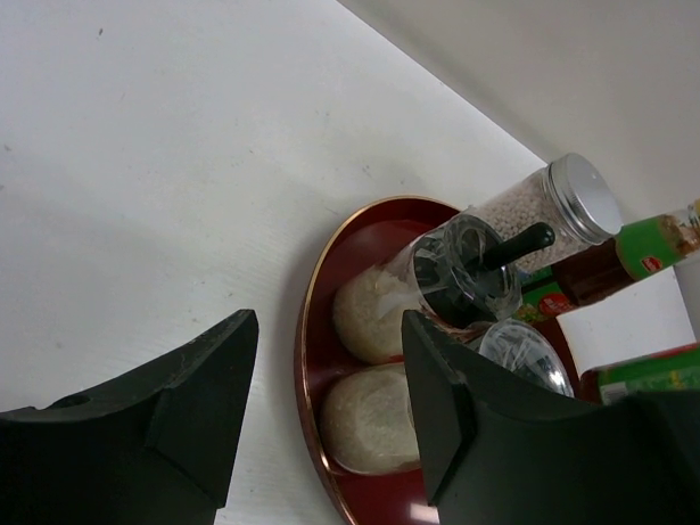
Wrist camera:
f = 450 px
**What's the camera depth reading for the point at [331, 16]? Measure in centimeters. A rough figure will do.**
Roughly 46cm from the viewpoint.

**Range to the point at [404, 172]? Measure in centimeters. A rough figure will do.**
Maybe 43cm.

**Work out which of the point at [453, 364] and the point at [274, 216] is closer to the camera.**
Looks like the point at [453, 364].

**Relative to the camera, is the point at [217, 476] nearer than the point at [301, 323]? Reply YES or NO.**
YES

**What's the depth to the point at [438, 152]? Measure in centimeters. A rough figure will do.**
48cm, roughly.

**Estimate how far the point at [301, 323] lies from the point at [438, 152] in the physical scene. Measure in centimeters. A rough figure will do.**
29cm

**Let me check the distance from the point at [217, 476] to the point at [331, 16]. Measure in centimeters. A rough figure will do.**
47cm

